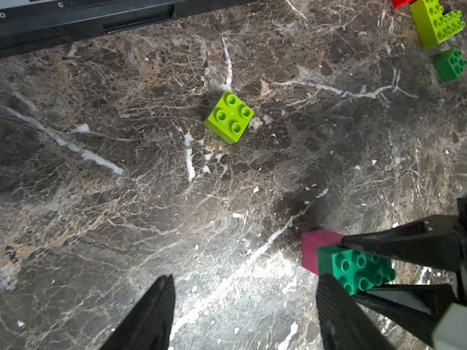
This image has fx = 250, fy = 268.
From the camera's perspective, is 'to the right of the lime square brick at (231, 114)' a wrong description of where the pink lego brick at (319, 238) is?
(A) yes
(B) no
B
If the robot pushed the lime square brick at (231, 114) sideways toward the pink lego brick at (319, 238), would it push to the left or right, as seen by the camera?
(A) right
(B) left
A
